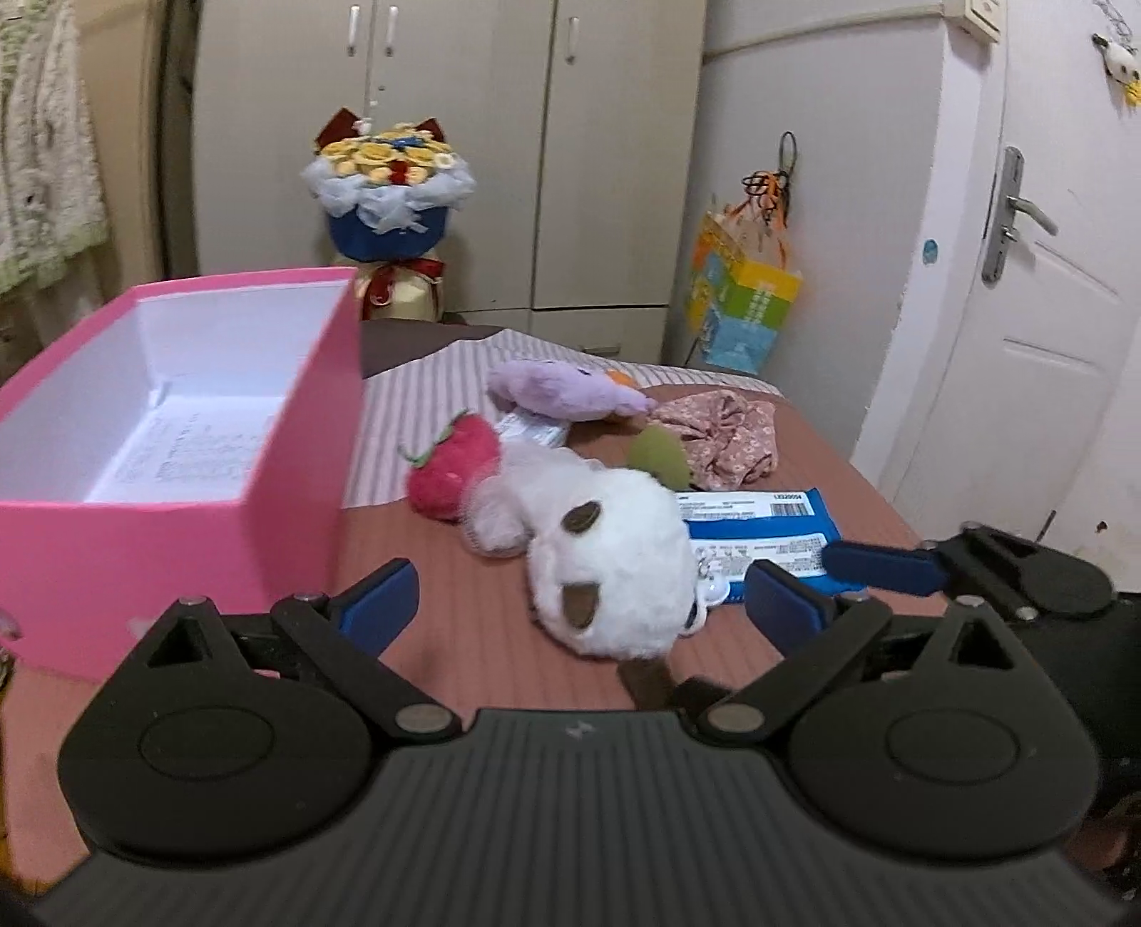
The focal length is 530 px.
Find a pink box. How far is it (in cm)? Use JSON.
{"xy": [176, 446], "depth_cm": 32.2}
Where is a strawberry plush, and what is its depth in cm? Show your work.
Location: (461, 458)
Endpoints: (408, 499), (499, 439)
Apparent span = √((499 − 408)² + (499 − 439)²) = 109 px
Real span ≈ 6.4 cm
Distance = focal length × real span / apparent span = 530 × 6.4 / 109 = 31.1 cm
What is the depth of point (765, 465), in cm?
36.7
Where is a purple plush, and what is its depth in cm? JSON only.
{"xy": [564, 391], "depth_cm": 35.0}
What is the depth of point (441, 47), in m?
0.788
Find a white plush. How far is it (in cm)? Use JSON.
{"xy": [632, 565], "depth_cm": 20.9}
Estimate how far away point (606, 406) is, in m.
0.372
